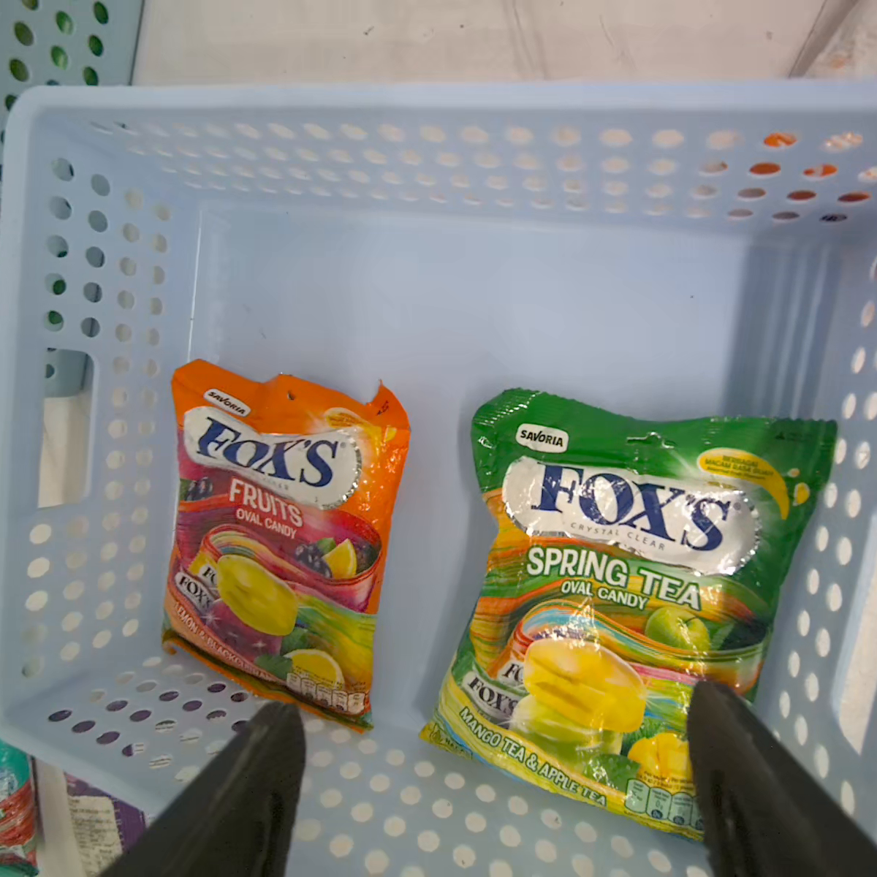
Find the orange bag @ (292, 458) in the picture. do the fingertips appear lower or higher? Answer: Lower
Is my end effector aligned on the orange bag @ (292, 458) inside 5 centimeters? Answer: Nope
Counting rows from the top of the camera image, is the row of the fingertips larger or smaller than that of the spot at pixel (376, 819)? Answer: Smaller
